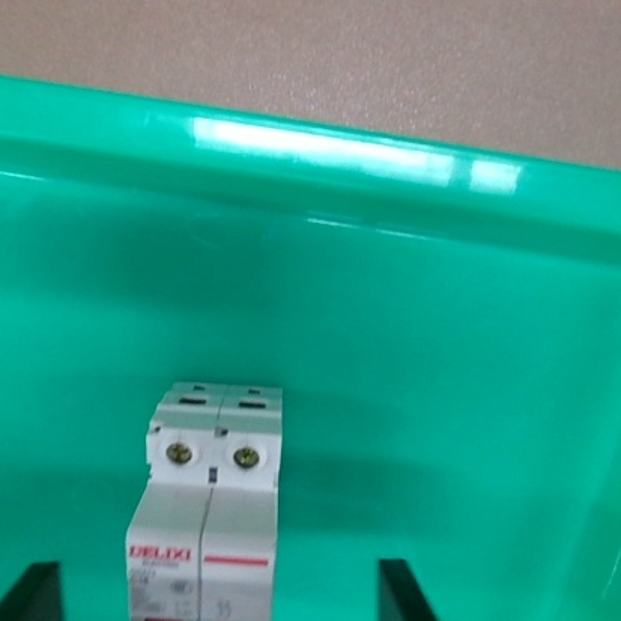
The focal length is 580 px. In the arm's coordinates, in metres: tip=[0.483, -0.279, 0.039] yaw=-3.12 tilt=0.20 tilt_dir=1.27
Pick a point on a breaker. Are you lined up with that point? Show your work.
Breaker: pixel (206, 542)
Spot straight below the gripper: (219, 575)
Error right in the image ≈ 0.001 m
Error up in the image ≈ 0.024 m
Image right, in the arm's axes = (cos(yaw), sin(yaw)) = (cos(-3.12), sin(-3.12)) = (-1.000, -0.022)
Image up, in the arm's axes = (-sin(yaw), cos(yaw)) = (0.022, -1.000)
Move = error right · image right + error up · image up = 0.001 · (-1.000, -0.022) + 0.024 · (0.022, -1.000) = (0.000, -0.024) m
New position = tip + move = (0.483, -0.279) + (0.000, -0.024) = (0.483, -0.303) m
Distance to move = √(0.000² + (-0.024)²) = 0.024 m
Lined up (within 0.02 m)? 0.024 ≥ 0.02, so no
